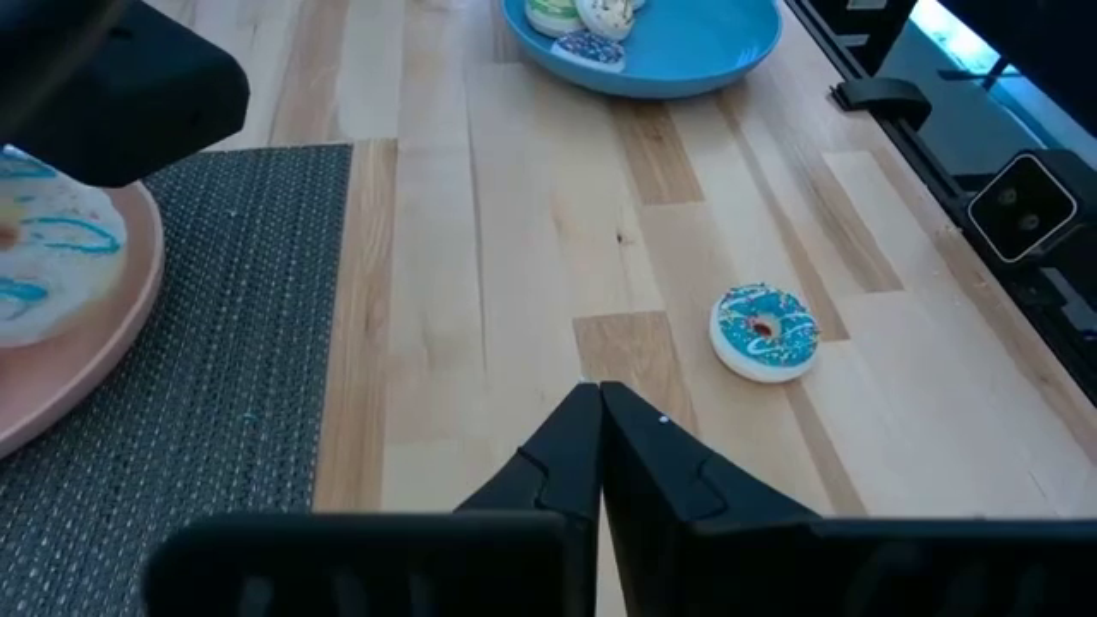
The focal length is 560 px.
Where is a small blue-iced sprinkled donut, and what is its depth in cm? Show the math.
Position in the image: (763, 331)
Endpoints: (712, 311), (813, 356)
Size in pixels = √((813 - 712)² + (356 - 311)²) = 111 px
Real size ≈ 4.8 cm
Distance from the camera = focal length × real size / size in pixels = 560 × 4.8 / 111 = 24.2 cm
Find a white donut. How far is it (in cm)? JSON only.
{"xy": [62, 225], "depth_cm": 22.7}
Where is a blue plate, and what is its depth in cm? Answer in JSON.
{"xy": [698, 41], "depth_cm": 41.6}
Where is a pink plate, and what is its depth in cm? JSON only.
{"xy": [52, 371], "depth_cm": 22.9}
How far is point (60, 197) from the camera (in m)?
0.229
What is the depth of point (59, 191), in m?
0.229
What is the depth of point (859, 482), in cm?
22.7
